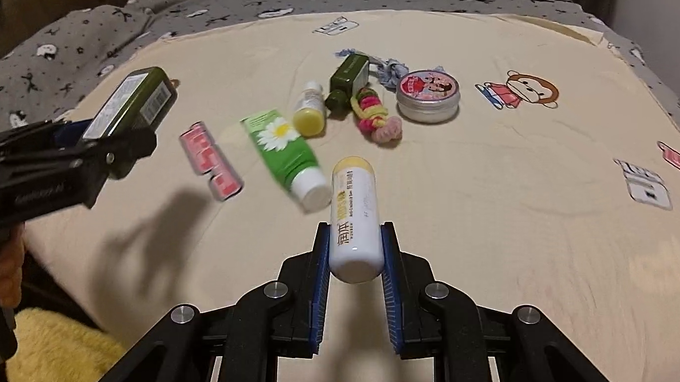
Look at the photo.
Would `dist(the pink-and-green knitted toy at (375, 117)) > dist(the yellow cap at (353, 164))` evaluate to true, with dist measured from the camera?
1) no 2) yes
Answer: 2
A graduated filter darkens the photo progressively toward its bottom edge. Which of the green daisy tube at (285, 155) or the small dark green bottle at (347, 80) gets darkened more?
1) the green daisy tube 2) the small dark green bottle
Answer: 1
